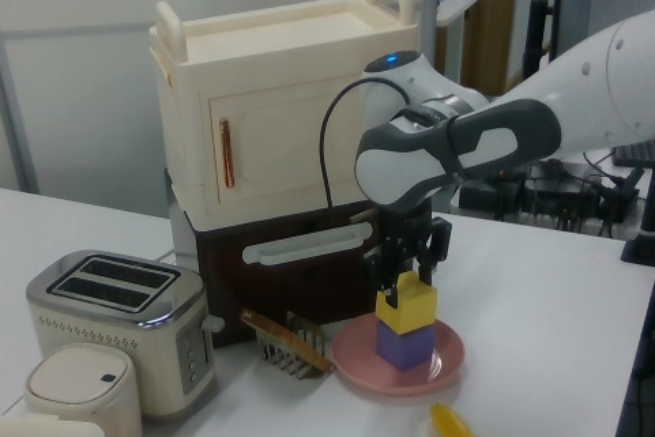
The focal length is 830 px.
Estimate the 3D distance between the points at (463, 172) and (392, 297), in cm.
36.0
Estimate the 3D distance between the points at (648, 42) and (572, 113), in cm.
8.7
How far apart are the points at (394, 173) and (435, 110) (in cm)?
9.5
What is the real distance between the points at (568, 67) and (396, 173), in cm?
20.7
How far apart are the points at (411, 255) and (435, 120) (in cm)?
27.0
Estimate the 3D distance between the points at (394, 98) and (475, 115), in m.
0.184
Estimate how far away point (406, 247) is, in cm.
112.4
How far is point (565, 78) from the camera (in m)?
0.749
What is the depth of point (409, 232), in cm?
109.4
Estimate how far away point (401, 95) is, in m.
0.978
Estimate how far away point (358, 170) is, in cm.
93.9
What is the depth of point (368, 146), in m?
0.918
